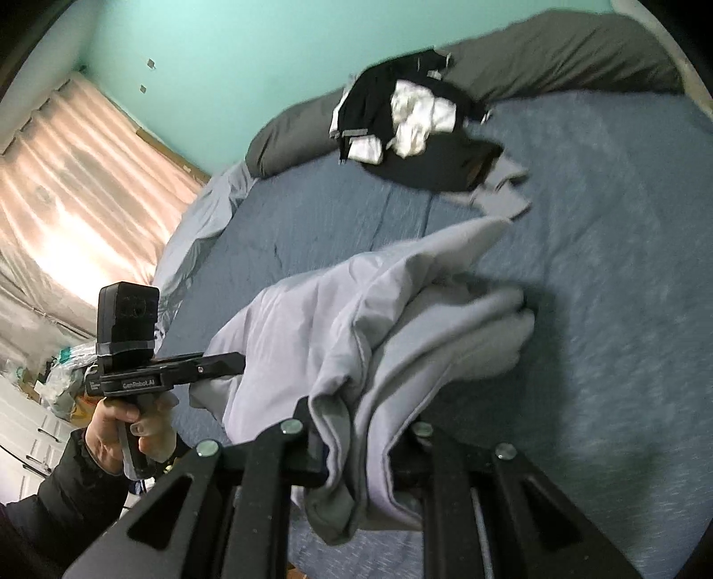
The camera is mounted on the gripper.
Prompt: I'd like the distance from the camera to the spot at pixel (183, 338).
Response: 84.4 cm

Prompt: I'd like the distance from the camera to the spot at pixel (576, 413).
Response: 20.4 cm

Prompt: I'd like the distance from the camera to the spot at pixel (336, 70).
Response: 87.0 cm

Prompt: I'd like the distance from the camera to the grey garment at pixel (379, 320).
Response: 11.4 cm

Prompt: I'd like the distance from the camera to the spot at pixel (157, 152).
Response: 144.8 cm

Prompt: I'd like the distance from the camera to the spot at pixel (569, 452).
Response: 18.6 cm

